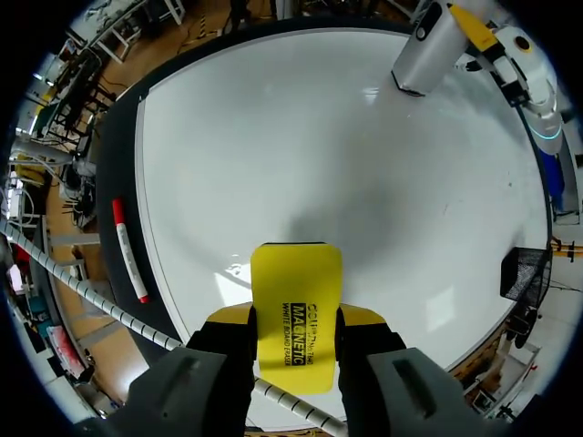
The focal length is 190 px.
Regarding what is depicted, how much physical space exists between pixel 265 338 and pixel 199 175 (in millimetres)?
166

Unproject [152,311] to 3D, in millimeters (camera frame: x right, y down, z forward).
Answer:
(-189, 117, 180)

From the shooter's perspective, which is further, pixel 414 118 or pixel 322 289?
pixel 414 118

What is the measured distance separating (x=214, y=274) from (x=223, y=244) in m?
0.033

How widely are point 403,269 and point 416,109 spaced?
19.6 centimetres

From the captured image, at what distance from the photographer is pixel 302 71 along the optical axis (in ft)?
0.591

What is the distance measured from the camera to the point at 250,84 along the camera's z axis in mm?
181

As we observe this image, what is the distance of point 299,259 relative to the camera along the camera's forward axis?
0.306ft

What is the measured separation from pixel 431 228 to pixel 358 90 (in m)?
0.179

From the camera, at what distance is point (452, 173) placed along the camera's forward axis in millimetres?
174

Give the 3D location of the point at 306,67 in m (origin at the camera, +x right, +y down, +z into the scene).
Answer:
(0.013, -0.192, 0.180)

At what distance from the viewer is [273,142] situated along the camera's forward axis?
178 mm

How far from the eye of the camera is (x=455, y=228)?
0.172m

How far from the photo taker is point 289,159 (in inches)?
6.97

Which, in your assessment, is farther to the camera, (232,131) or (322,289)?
(232,131)

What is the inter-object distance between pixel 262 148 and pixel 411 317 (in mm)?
244

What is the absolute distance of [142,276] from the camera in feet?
0.594

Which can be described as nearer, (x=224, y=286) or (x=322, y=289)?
(x=322, y=289)

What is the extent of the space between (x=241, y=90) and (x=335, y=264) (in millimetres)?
214

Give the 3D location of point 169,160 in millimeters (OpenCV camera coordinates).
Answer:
(-146, -72, 179)

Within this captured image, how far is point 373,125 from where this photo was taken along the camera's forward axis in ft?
0.580
